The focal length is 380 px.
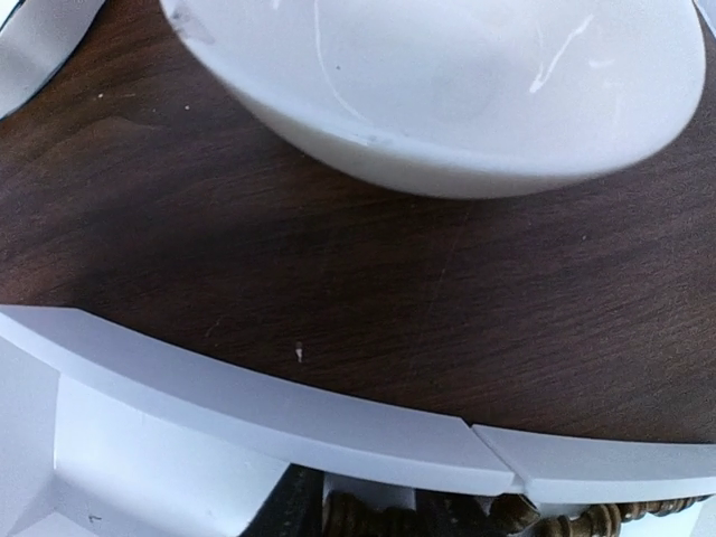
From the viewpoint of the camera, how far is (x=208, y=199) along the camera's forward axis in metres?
0.107

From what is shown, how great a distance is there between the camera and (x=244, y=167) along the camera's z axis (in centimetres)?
10.8

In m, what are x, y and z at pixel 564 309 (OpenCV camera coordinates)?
(0.062, 0.014, 0.106)

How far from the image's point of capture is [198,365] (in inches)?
3.55

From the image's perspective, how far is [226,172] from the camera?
10.8 cm

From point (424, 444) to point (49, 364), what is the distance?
3.35 inches

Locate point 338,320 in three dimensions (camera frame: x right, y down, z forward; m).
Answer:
(-0.007, 0.015, 0.104)

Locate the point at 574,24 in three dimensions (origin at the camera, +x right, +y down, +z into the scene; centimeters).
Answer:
(5.9, -6.8, 8.0)

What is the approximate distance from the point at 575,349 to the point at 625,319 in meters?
0.023

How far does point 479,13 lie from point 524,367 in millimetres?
112

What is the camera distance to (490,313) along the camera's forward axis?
4.15 inches

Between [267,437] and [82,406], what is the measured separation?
0.081 m

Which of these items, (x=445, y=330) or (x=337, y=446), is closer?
(x=337, y=446)

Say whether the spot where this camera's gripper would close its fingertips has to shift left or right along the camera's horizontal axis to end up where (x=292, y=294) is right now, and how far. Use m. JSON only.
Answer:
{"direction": "left", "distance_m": 0.021}

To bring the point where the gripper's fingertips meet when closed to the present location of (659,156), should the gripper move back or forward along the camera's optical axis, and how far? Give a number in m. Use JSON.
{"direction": "forward", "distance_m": 0.022}

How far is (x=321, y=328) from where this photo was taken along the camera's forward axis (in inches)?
4.08

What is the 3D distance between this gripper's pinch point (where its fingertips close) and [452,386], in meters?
0.033

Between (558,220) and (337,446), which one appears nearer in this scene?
(337,446)

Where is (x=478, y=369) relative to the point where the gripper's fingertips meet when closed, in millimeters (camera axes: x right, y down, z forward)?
(31, -25, 11)

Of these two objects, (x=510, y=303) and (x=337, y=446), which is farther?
(x=510, y=303)

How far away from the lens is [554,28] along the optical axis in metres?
0.088

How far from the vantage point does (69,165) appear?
10.7 cm

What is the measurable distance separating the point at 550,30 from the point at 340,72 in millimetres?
66

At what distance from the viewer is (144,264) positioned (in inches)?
4.09

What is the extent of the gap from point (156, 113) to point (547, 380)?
6.09 inches
